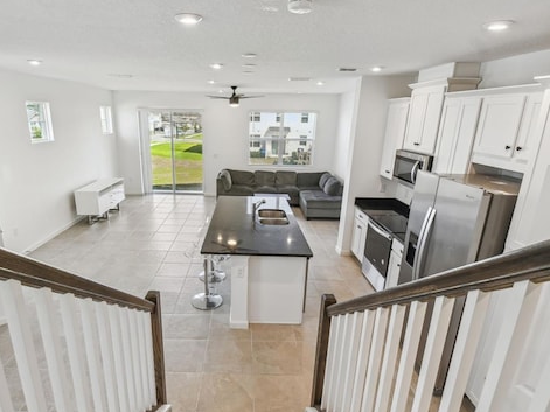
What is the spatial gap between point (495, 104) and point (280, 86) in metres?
4.64

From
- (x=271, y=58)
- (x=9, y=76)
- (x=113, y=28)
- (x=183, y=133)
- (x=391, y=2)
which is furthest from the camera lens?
(x=183, y=133)

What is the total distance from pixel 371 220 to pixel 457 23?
2827 mm

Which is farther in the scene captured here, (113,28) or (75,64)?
(75,64)

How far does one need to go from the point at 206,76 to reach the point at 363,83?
93.5 inches

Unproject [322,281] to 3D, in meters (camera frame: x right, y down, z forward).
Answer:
(0.65, 1.08, 4.77)

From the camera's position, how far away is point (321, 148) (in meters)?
9.42

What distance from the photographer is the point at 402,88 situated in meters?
5.17

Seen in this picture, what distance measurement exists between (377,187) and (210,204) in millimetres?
4454

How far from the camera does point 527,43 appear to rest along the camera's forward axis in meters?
2.80

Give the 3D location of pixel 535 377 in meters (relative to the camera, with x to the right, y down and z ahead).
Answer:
(1.32, 0.88, 1.82)

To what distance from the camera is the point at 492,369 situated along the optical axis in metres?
0.84

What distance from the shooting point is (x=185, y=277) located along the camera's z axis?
4.62m

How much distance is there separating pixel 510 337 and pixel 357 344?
97cm

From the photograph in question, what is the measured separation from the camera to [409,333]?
1.17 m

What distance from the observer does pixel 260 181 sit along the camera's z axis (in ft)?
29.4

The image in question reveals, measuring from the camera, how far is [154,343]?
205 centimetres

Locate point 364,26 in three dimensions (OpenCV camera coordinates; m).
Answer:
(0.58, -1.19, 2.33)

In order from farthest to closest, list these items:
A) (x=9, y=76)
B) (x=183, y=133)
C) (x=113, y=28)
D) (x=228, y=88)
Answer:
(x=183, y=133) > (x=228, y=88) > (x=9, y=76) > (x=113, y=28)

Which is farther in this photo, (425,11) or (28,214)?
(28,214)

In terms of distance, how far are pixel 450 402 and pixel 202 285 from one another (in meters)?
3.82

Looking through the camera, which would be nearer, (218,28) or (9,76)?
(218,28)

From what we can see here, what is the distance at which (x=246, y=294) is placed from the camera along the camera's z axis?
3.60 metres
